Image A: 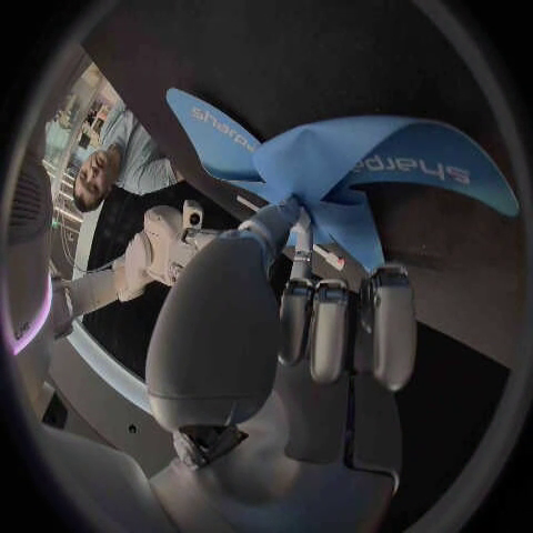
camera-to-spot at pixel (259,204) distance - 25.5 cm
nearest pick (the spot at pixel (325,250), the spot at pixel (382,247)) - The spot at pixel (382,247)
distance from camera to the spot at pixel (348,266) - 24.2 cm
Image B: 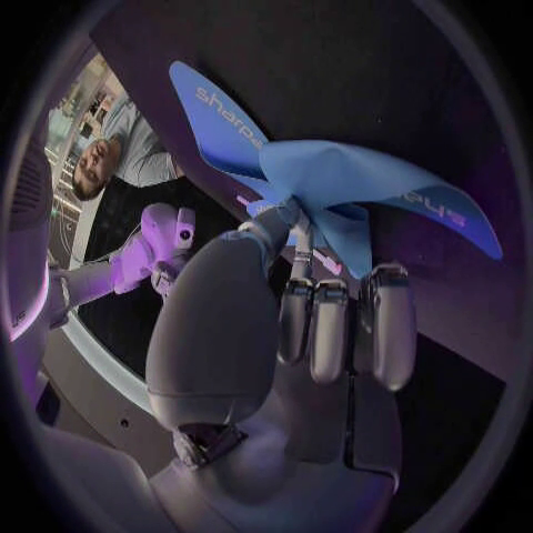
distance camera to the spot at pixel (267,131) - 9.3 cm
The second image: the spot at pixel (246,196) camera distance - 27.2 cm
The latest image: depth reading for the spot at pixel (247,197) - 27.0 cm
